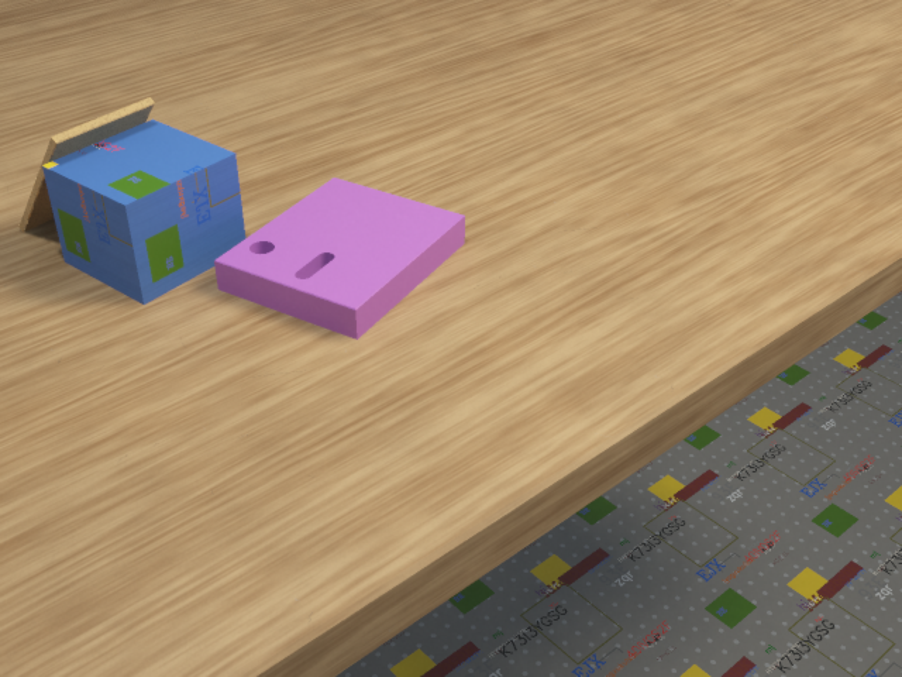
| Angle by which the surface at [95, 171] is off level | 0 degrees |
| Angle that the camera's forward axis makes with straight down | 54 degrees |
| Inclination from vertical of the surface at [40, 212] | 37 degrees |
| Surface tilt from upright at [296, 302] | 0 degrees |
